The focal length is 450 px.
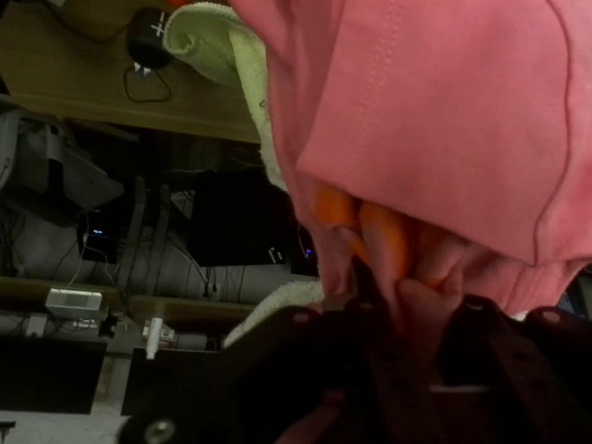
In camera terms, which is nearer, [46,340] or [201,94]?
[201,94]

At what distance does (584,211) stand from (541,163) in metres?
0.023

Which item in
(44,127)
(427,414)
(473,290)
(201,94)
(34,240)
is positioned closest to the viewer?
(427,414)

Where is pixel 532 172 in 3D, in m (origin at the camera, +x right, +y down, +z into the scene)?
(0.073, -0.015, 0.138)

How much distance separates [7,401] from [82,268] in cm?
78.7

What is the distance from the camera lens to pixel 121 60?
1026mm

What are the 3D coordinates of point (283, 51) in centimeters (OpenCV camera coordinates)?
(-0.4, -6.1, 16.2)

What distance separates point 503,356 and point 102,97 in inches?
47.41

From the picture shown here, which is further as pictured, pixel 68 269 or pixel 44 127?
pixel 68 269

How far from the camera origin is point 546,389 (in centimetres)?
8.4

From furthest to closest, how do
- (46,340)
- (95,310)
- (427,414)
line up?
(46,340)
(95,310)
(427,414)

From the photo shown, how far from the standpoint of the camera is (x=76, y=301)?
2296 mm

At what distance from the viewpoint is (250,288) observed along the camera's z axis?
9.841ft

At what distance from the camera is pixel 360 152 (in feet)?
0.507

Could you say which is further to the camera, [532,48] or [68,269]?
[68,269]

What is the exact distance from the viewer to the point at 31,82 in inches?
43.31

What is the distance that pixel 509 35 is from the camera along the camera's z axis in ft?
0.446

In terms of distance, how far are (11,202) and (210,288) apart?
5.547 feet

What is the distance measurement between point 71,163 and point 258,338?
1.846m

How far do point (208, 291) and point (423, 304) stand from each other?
304.4 cm

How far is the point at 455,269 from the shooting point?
0.509 ft

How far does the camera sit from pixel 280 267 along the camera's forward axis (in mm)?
3040

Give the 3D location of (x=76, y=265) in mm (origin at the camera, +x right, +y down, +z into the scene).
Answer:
(-1345, 267, 2830)
